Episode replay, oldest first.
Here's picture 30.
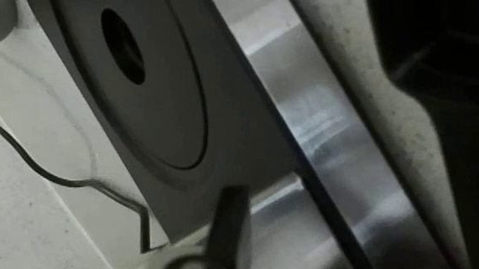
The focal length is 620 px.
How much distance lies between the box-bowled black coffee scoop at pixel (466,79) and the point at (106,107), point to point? about 8.8 inches
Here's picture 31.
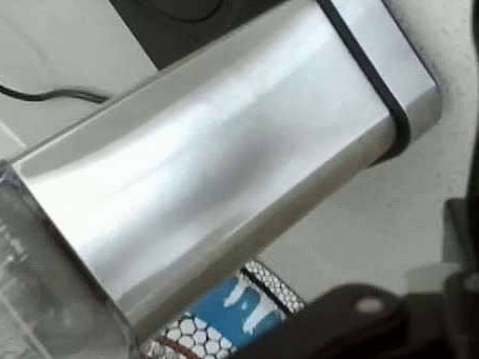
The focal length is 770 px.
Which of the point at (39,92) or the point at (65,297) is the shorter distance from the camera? the point at (65,297)
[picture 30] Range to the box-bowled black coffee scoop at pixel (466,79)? about 5.9 inches
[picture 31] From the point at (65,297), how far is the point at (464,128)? about 8.2 inches
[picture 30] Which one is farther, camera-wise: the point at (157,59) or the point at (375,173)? the point at (157,59)
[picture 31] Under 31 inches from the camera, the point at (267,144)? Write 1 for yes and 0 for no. 1
